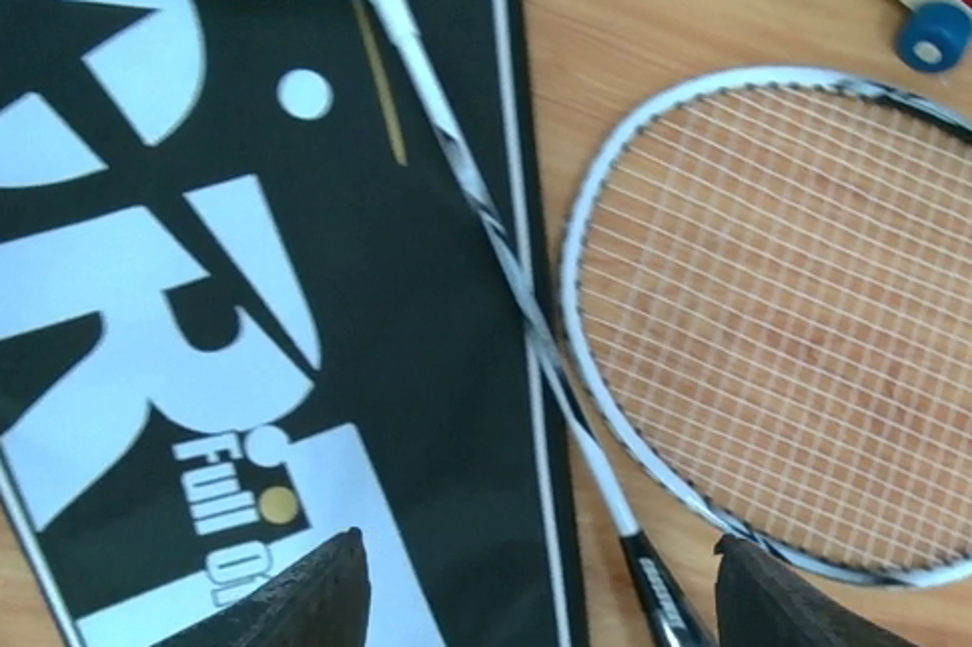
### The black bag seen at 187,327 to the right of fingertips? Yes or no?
No

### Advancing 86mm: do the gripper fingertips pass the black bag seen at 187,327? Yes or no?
No

